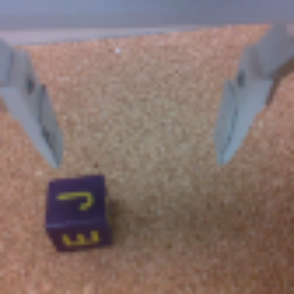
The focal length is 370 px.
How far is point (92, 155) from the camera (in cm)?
28.7
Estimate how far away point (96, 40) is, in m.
0.374
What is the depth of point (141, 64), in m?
0.350
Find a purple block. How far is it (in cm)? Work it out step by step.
Location: (75, 215)
Endpoints: (72, 181), (80, 247)
Apparent span = sqrt((80 - 72)^2 + (247 - 181)^2) = 66 px
True span ≈ 4.1 cm
Distance = focal length * true span / apparent span = 370 * 4.1 / 66 = 23.0 cm
